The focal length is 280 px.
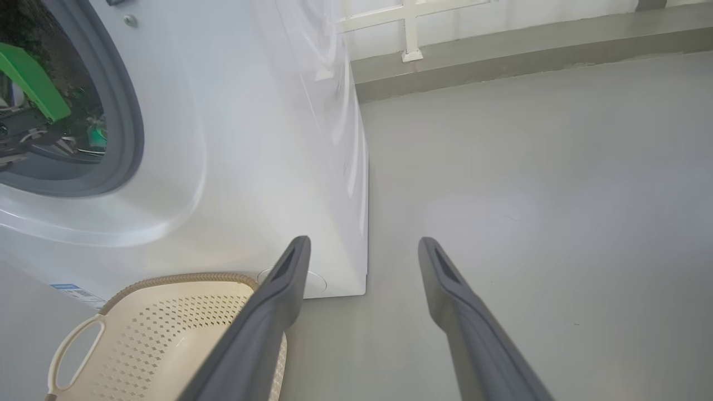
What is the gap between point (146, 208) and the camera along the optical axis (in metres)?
0.324

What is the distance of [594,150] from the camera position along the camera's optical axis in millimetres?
566

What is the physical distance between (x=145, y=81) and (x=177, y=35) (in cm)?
6.8

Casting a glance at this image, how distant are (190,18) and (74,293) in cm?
59.6

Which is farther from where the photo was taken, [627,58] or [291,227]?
[627,58]

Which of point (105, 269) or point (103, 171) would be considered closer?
point (103, 171)

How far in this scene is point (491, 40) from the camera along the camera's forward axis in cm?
88.0

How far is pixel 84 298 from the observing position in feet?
1.604

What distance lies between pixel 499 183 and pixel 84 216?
692 mm

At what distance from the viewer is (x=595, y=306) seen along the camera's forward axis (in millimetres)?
357

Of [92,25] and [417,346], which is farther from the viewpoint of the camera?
[417,346]

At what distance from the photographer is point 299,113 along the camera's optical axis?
222 millimetres

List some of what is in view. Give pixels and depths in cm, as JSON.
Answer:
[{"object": "white railing", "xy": [409, 28], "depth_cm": 82.3}, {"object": "raised kerb", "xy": [501, 60], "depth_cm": 79.9}]

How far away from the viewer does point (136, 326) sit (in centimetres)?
41.4

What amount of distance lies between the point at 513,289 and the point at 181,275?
0.492 meters

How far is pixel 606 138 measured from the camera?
58.4 cm

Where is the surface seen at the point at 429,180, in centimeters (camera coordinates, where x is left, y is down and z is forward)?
(-16.8, -4.1, 61.3)

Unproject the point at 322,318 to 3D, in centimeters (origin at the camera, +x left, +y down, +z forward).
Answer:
(5.3, 19.3, 43.7)
